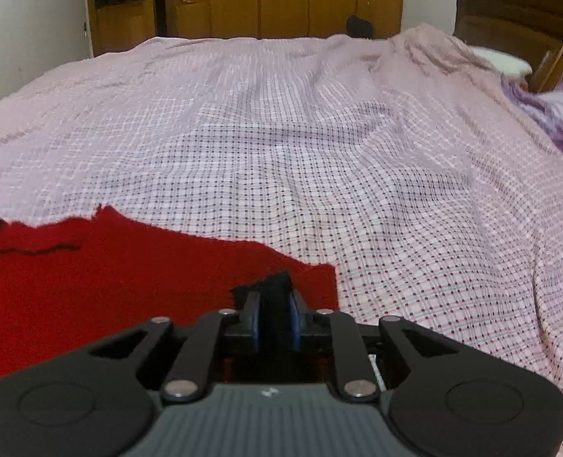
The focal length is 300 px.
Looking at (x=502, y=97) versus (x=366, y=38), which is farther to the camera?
(x=366, y=38)

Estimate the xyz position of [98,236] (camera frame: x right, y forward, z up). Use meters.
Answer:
(-0.137, 0.201, -0.006)

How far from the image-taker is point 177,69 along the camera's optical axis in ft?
2.075

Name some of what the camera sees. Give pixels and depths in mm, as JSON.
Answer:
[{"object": "red cardigan", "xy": [110, 272], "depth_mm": 179}]

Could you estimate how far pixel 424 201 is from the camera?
9.64 inches

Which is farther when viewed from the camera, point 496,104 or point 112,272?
point 496,104

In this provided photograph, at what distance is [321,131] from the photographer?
34.4cm

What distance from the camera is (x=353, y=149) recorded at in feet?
1.053

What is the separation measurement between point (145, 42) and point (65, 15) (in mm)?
2225

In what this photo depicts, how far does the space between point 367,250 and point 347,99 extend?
1.003ft

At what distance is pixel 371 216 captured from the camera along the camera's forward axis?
0.765 feet

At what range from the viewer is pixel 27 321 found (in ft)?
0.471

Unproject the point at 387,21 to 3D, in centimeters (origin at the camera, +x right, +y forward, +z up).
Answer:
(93.9, 210.7, 179.3)

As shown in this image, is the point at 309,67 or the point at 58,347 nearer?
the point at 58,347

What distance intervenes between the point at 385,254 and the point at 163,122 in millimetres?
306

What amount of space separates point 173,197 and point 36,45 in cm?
292.7

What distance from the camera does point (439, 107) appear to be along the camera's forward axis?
0.441 m

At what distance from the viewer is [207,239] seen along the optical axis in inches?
8.17
